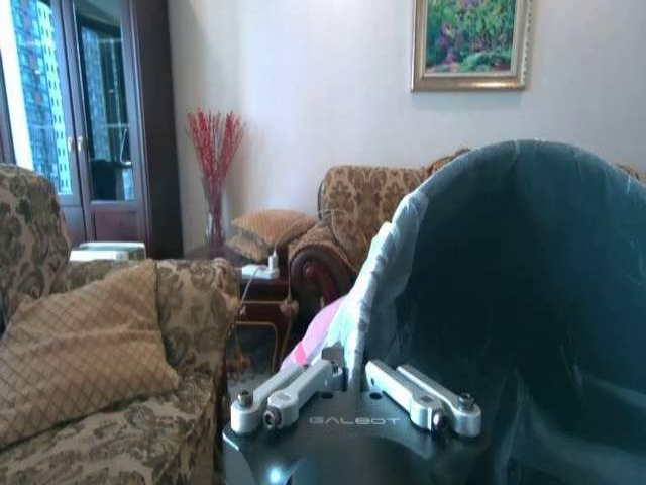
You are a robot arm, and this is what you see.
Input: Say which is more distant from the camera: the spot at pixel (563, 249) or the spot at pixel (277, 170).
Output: the spot at pixel (277, 170)
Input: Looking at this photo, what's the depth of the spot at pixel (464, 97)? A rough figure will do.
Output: roughly 7 feet
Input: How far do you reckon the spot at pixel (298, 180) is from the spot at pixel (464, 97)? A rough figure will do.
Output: roughly 4 feet
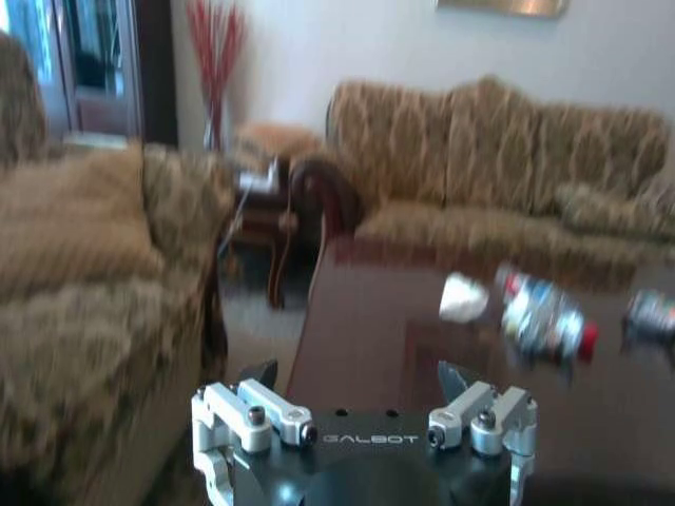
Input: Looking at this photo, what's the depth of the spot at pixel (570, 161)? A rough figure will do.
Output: roughly 6 feet
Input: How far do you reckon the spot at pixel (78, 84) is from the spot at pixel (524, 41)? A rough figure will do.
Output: roughly 9 feet
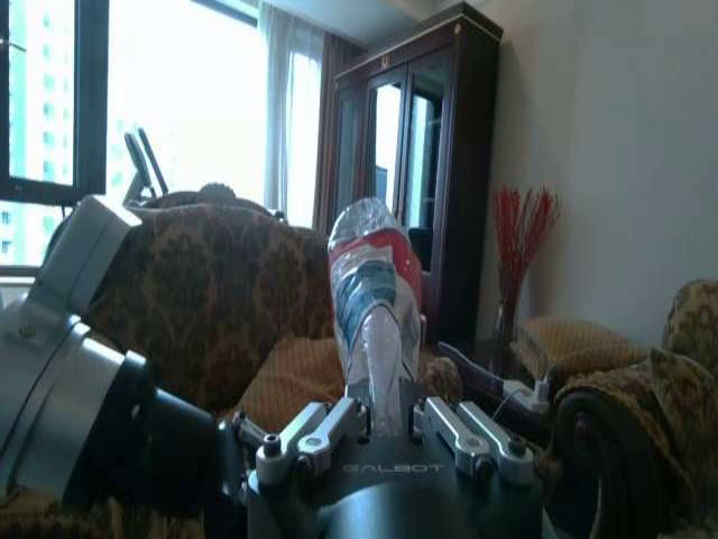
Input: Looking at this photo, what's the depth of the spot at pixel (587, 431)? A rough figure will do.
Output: roughly 4 feet
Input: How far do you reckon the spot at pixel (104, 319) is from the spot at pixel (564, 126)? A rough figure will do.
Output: roughly 7 feet
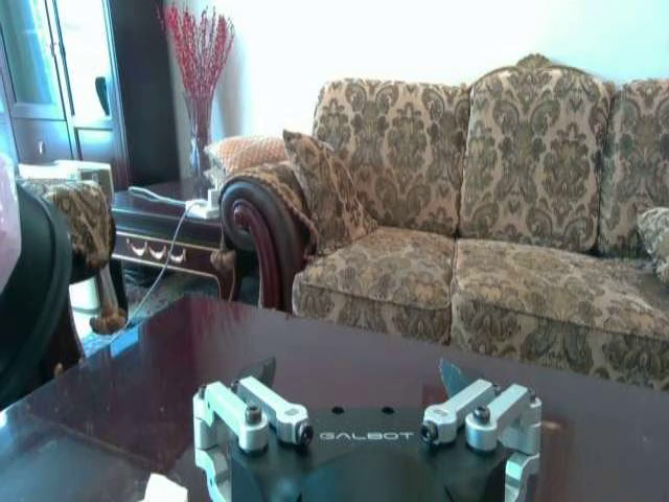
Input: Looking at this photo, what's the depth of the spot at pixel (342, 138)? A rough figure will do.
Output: roughly 5 feet
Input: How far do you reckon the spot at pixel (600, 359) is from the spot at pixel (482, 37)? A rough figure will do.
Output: roughly 4 feet
